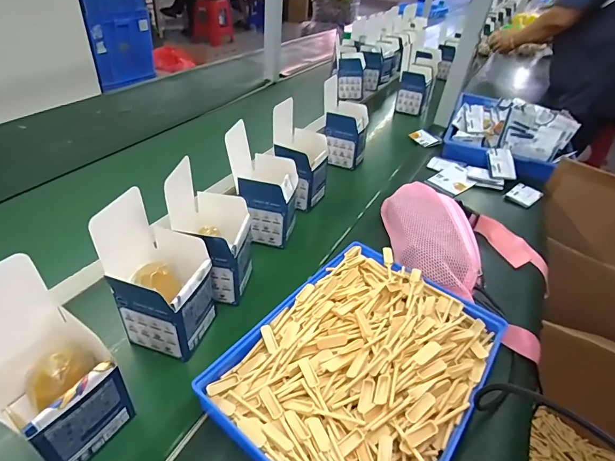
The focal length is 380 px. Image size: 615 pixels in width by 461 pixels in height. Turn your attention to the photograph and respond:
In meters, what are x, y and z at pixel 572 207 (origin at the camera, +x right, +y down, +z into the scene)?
(0.594, -0.051, 0.863)

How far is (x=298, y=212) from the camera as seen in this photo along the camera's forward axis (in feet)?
2.39

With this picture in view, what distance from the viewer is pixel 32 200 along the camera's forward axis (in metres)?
0.68

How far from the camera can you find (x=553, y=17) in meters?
1.31

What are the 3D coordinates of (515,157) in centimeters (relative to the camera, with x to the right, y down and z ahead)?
(46.8, -16.4, 86.2)

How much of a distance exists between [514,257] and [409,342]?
0.32 meters

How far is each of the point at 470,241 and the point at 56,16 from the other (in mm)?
2264

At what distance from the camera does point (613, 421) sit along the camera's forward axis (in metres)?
0.82

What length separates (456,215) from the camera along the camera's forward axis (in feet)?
2.03

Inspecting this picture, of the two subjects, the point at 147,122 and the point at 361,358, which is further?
the point at 147,122

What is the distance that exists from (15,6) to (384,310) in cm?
221.9

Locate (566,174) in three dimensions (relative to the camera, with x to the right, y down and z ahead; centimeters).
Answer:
(55.6, -11.9, 82.6)

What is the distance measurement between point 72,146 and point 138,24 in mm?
1839

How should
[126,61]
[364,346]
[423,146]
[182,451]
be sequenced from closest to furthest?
[182,451], [364,346], [423,146], [126,61]

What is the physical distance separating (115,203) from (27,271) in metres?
0.10

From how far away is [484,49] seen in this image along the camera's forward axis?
1.97 m

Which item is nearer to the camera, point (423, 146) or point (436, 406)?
point (436, 406)

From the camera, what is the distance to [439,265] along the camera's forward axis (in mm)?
533

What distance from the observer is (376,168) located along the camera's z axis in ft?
3.15

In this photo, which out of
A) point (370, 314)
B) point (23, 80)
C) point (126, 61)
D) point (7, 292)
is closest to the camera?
point (7, 292)

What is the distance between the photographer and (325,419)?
1.241ft

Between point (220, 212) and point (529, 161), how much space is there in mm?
712

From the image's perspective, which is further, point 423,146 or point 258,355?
point 423,146
